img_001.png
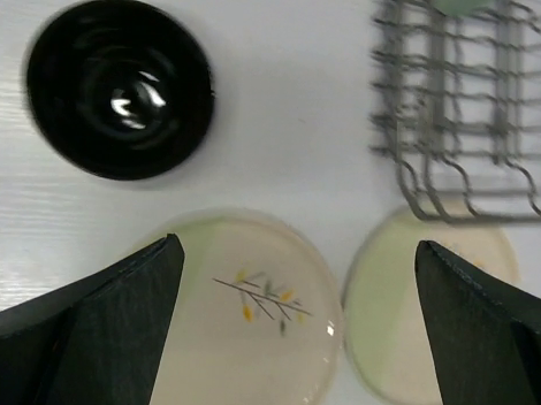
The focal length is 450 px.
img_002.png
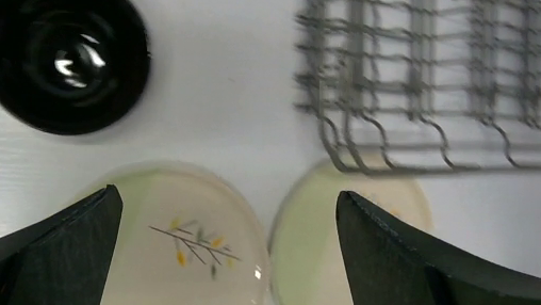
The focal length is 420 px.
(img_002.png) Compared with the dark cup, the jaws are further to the right in the image.
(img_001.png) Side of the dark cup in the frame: left.
